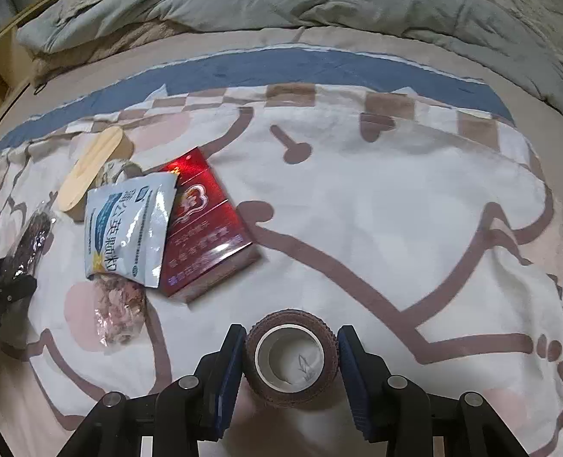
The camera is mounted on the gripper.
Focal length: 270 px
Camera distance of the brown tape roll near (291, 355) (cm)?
10 centimeters
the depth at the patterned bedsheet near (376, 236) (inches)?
6 inches
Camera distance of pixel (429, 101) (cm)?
17 centimeters
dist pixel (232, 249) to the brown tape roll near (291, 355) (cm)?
6 centimeters
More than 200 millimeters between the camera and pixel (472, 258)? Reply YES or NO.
NO
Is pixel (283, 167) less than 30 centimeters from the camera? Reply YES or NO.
YES
